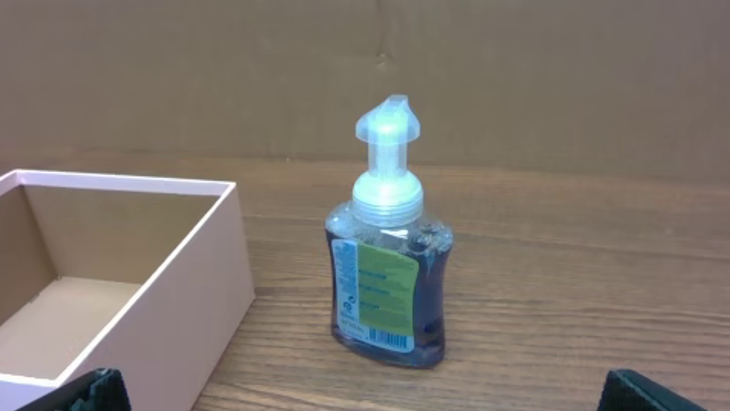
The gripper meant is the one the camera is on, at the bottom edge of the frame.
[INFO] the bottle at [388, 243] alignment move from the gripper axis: right by 1.8 centimetres, then down by 6.4 centimetres
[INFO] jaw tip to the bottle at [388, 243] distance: 20.0 centimetres
